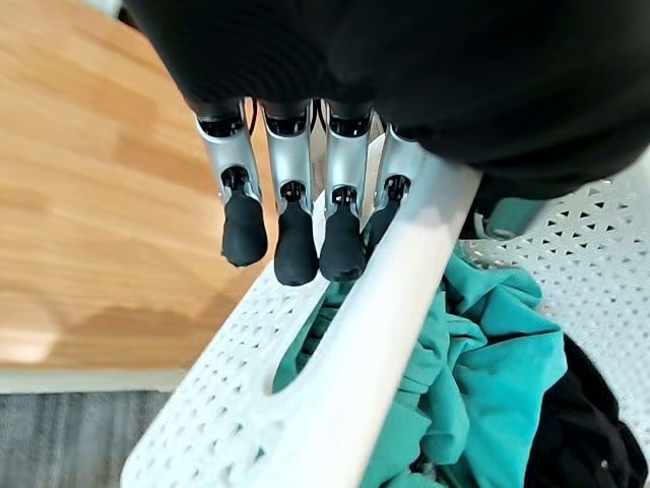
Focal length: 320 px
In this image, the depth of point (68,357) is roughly 25.0 cm.
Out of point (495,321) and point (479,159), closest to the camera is point (479,159).
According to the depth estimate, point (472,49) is 4.6 cm from the camera.
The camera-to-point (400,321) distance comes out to 7.2 cm.
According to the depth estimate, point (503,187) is 8.6 cm from the camera.
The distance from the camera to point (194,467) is 10.0 cm.
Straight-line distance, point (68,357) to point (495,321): 32.8 cm.
